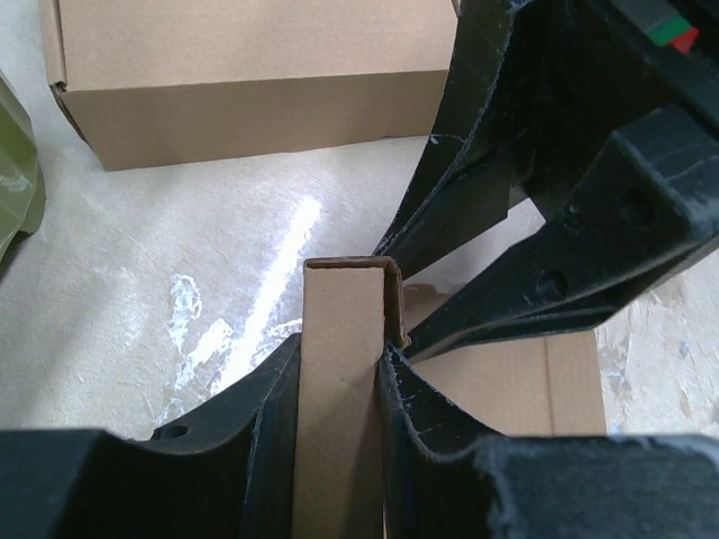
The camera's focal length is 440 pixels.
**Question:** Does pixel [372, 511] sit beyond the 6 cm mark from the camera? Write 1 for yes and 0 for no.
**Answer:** 1

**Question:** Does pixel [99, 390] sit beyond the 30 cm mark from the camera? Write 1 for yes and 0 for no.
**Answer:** 0

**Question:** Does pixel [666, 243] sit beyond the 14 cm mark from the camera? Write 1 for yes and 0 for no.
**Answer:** 0

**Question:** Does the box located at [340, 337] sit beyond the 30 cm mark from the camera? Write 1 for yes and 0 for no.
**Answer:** 0

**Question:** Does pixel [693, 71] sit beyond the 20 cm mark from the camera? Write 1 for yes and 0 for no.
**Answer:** 0

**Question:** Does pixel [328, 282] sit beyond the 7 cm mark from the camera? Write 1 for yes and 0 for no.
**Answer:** 1

